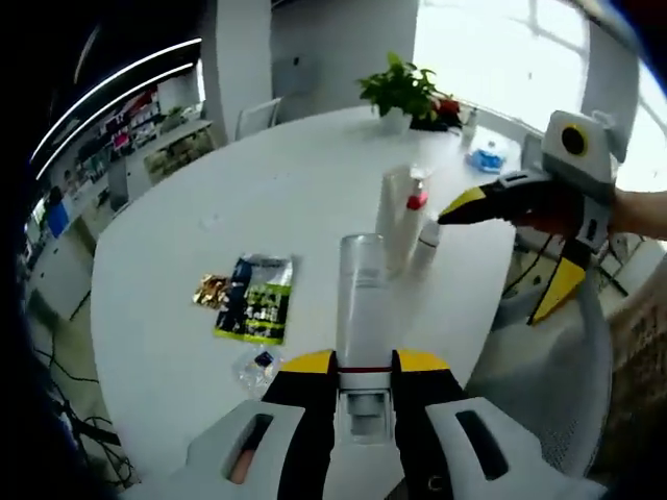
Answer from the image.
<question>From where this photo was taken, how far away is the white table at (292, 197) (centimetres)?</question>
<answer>49.2</answer>
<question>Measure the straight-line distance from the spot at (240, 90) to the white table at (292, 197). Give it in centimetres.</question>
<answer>239.4</answer>
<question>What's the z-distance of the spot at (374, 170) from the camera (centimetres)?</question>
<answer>59.4</answer>
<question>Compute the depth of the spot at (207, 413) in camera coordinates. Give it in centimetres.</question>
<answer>18.7</answer>
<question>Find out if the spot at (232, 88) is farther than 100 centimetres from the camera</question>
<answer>Yep</answer>
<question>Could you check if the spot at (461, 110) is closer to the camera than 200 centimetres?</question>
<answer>Yep</answer>
